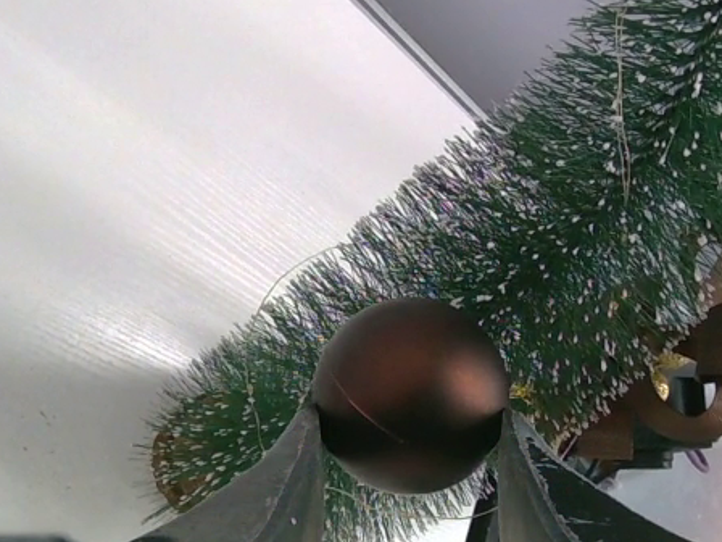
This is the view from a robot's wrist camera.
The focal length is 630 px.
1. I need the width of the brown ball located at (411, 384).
It's about 1.8 in across.
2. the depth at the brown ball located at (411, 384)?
Close to 5.4 in.
